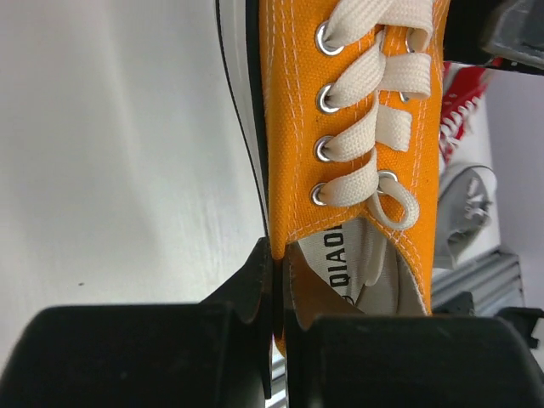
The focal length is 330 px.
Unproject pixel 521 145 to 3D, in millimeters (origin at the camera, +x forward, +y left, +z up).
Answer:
(645, -482, 116)

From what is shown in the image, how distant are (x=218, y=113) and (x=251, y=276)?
264 millimetres

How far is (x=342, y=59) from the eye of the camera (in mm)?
95

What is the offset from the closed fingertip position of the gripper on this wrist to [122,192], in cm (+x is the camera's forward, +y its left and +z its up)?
(13.2, 13.1, 2.9)

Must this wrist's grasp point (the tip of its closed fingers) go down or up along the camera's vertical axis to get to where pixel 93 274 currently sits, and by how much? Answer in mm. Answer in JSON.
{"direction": "down", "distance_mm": 38}

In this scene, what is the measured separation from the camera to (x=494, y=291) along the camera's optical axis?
0.64 meters

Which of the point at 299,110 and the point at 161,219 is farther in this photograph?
the point at 161,219

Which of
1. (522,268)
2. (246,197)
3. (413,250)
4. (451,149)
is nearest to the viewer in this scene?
(413,250)

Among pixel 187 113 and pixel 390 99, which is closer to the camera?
pixel 390 99

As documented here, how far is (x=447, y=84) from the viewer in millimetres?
525

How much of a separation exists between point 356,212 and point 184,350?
0.296 feet

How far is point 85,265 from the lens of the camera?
264 millimetres

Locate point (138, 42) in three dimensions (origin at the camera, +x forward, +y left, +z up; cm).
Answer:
(29.1, 12.2, 14.3)

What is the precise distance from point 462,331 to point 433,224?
0.10 metres

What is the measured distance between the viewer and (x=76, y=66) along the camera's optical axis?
0.26 meters

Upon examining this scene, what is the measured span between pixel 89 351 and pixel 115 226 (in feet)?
0.89

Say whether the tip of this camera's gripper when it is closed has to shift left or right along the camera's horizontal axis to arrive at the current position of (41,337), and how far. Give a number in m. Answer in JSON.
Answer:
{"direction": "left", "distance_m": 0.024}

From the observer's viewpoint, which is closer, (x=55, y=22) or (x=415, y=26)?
(x=415, y=26)

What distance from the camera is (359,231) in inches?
5.05

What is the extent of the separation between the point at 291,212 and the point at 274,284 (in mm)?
24

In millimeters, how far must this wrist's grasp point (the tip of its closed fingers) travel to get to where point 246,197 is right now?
202

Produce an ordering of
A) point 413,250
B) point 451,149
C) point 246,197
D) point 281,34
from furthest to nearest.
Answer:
point 451,149
point 246,197
point 413,250
point 281,34

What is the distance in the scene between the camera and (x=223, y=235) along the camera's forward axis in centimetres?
33.1

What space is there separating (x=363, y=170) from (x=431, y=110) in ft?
0.11

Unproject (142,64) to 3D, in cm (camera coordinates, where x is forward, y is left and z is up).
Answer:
(29.2, 11.9, 12.5)

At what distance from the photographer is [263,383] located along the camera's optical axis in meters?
0.07

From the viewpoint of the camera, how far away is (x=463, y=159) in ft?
1.88
